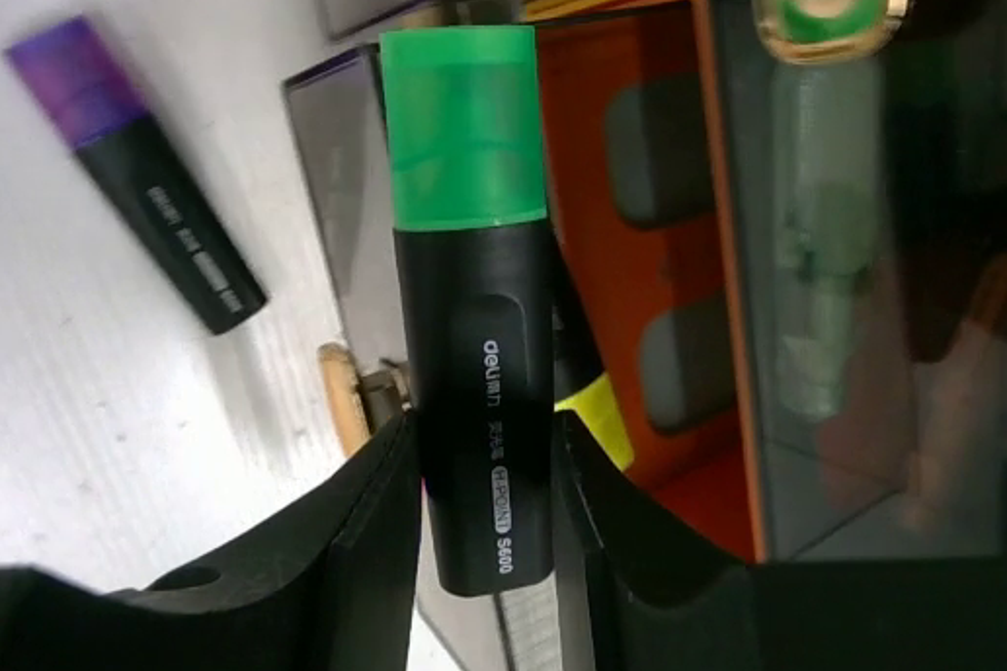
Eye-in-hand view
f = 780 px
### How far should the jaws open to grab the purple cap?
around 25 mm

